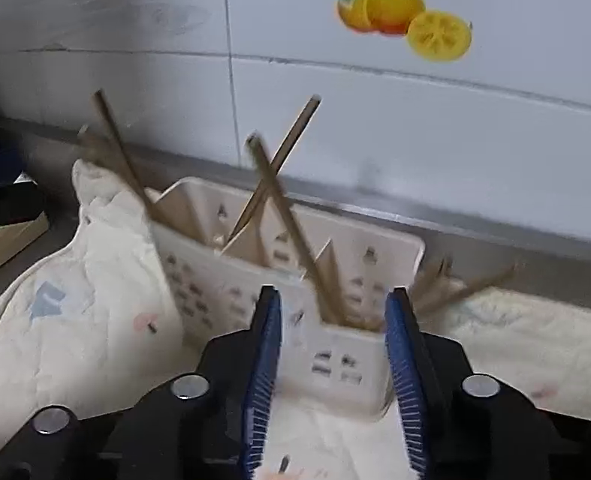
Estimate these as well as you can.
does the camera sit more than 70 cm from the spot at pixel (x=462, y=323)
No.
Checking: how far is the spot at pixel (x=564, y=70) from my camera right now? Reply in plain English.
The depth at the spot at pixel (x=564, y=70) is 26.0 cm.
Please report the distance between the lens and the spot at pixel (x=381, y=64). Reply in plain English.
The camera sees the spot at pixel (x=381, y=64) at a depth of 31.9 cm.
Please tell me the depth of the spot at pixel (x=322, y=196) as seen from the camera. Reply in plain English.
The spot at pixel (x=322, y=196) sits 39.5 cm from the camera.
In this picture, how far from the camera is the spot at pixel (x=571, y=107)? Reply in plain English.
From where the picture was taken, the spot at pixel (x=571, y=107) is about 27.2 cm away.
